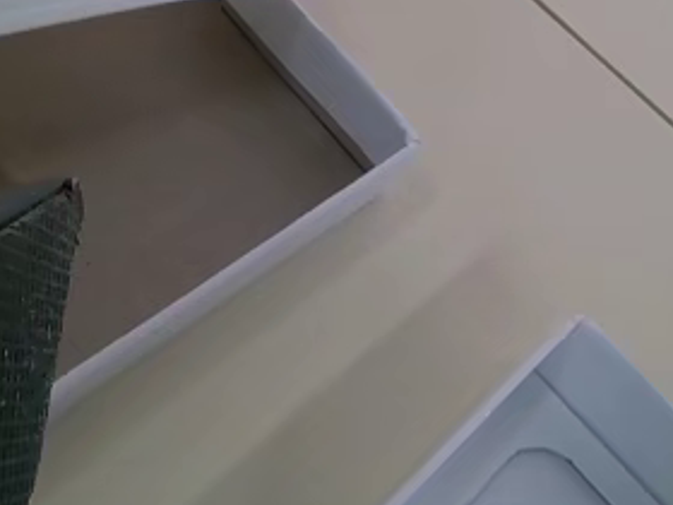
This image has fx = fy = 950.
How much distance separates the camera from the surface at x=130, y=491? Approximately 179 millimeters
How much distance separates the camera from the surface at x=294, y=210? Approximately 217 millimeters
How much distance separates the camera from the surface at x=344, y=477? Approximately 193 millimeters
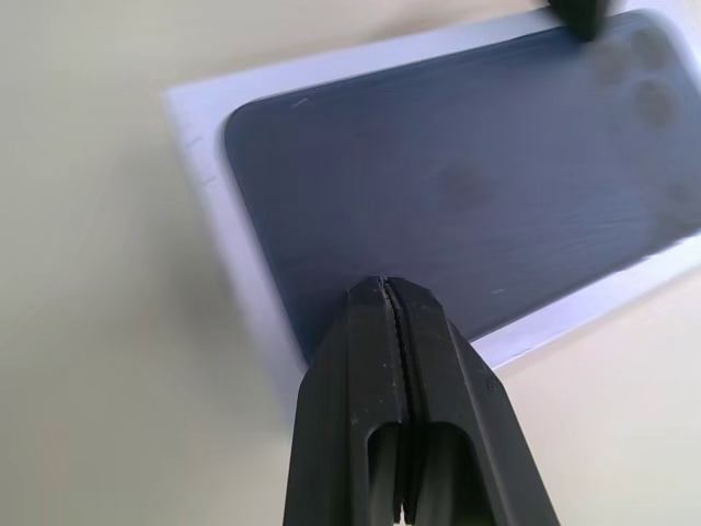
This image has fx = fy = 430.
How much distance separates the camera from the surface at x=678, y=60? Approximately 139 millimeters
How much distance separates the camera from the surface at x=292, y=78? Approximately 105 millimeters
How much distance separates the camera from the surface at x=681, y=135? Approximately 135 millimeters
